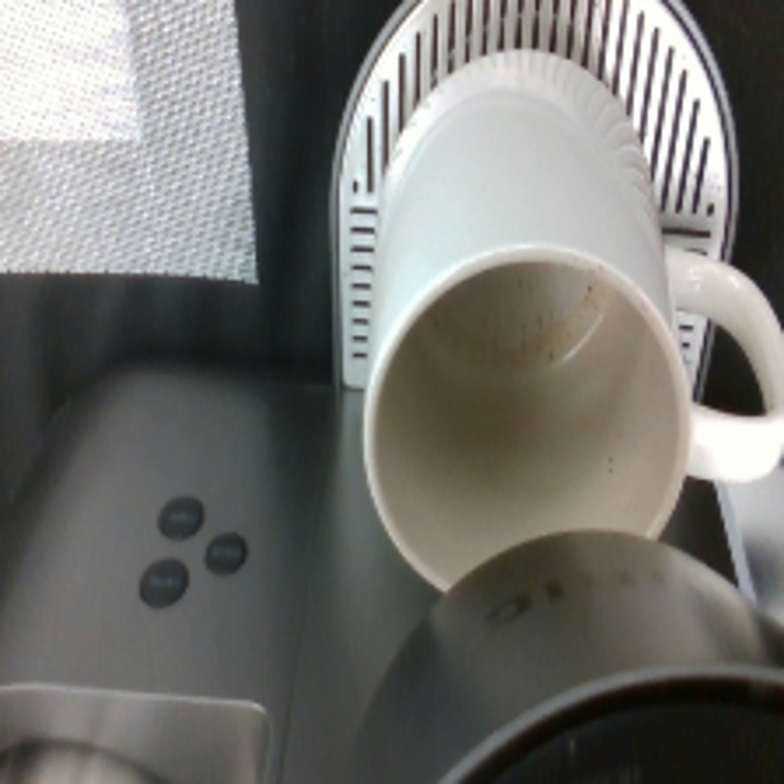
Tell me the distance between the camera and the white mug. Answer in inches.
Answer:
~13.1 inches
